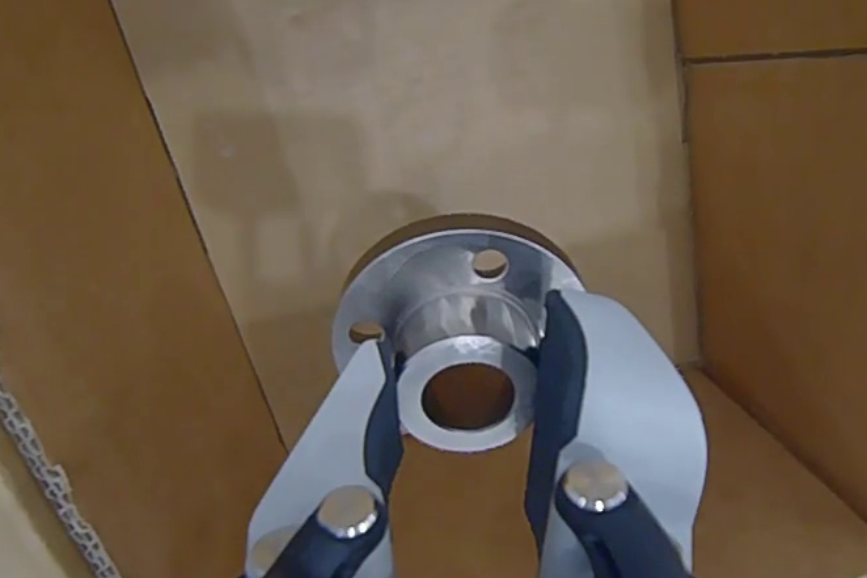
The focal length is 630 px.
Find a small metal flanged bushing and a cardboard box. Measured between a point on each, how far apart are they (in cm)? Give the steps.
Small metal flanged bushing: at (457, 290), depth: about 13.2 cm
Cardboard box: at (155, 1), depth: about 22.8 cm
Gap in the image plane: about 16.9 cm
Depth gap = 22.8 - 13.2 = 9.6 cm
Distance = sqrt(gap in the image plane^2 + depth gap^2) = sqrt(16.9^2 + 9.6^2) = 19.4 cm
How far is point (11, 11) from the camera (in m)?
0.163
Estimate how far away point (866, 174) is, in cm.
17.1
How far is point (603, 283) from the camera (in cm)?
29.7
